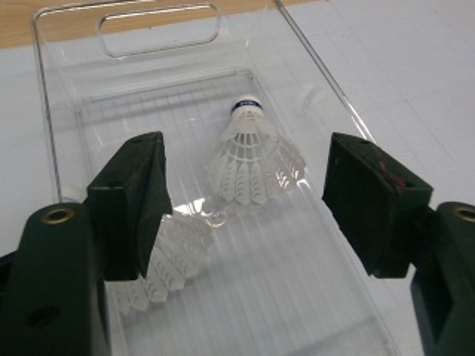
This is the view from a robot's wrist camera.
A gripper closing on the white shuttlecock at pixel (x=257, y=166) needs an opening of about 6.6 cm.
The range from the camera to the tray at pixel (x=150, y=63) is 28.2 cm.
From the lens, the white shuttlecock at pixel (x=257, y=166) is about 23.9 cm away.
Measured in 3D, the distance from the tray at pixel (x=150, y=63) to the white shuttlecock at pixel (x=257, y=166) is 13.6 cm.
